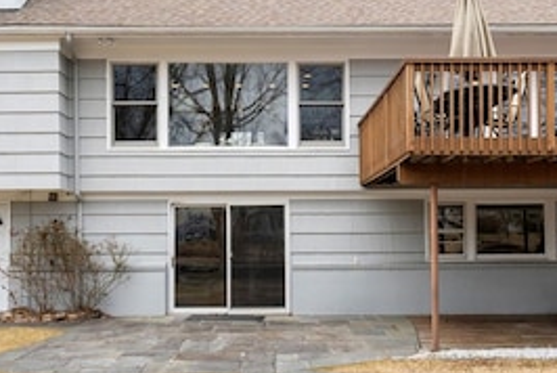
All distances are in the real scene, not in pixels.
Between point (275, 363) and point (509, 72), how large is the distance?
4220mm

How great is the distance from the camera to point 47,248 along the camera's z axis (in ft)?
39.4

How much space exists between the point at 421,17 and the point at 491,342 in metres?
5.07

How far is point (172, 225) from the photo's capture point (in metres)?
12.4

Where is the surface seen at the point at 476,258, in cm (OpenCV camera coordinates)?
(323, 116, 1229)

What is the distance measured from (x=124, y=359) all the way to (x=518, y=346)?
4.82 metres

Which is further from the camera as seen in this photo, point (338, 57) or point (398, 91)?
point (338, 57)

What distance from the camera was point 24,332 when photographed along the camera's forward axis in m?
10.9

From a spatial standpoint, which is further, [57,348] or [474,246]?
[474,246]

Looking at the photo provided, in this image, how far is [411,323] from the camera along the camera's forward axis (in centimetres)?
1140

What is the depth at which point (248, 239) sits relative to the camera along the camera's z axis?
12434mm

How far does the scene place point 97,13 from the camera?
38.8 feet

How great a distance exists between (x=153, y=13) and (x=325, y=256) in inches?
191

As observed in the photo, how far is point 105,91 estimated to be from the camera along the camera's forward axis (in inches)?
482

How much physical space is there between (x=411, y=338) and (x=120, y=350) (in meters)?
3.78

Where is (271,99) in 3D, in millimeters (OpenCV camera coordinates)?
(-122, -1455, 12326)

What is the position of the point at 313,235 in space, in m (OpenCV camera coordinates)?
(0.57, 0.79, 12.34)

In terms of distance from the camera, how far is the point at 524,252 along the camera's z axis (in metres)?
12.4

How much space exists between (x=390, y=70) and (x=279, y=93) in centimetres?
187

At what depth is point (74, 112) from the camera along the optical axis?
12.2 metres
